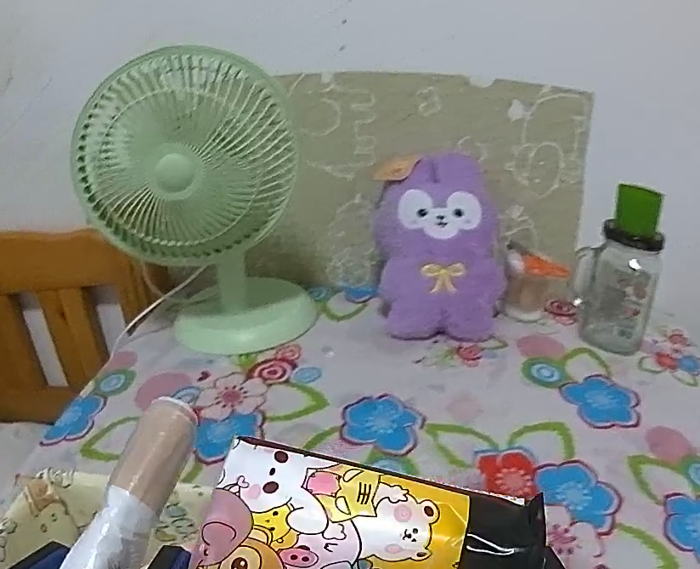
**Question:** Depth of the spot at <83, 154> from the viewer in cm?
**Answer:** 44

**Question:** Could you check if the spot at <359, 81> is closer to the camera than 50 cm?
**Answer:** No

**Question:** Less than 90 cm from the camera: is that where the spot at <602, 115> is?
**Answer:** Yes

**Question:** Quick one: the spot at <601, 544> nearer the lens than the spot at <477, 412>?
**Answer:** Yes

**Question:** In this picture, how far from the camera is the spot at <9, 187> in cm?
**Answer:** 69

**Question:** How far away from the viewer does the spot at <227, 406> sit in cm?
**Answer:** 46

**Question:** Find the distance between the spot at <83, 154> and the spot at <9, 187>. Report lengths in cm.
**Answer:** 38

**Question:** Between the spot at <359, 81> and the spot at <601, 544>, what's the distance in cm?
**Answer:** 55

